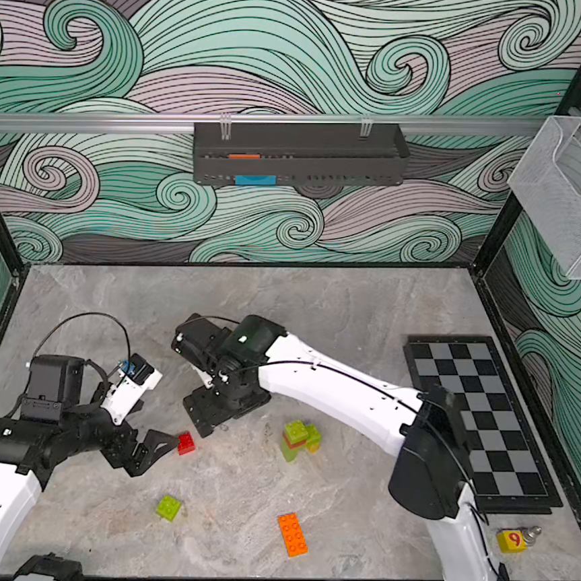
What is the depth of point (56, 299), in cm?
116.8
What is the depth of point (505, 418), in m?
0.926
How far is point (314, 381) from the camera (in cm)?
55.2
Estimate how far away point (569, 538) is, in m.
0.825
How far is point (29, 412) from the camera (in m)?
0.588
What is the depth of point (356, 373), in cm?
55.2
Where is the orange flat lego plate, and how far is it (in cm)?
(290, 526), 82.9 cm
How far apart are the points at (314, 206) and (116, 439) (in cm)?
73.9
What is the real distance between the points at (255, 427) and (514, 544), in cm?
46.4
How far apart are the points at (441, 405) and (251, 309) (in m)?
0.663
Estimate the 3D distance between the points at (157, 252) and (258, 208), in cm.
28.2
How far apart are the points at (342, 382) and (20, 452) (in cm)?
35.4
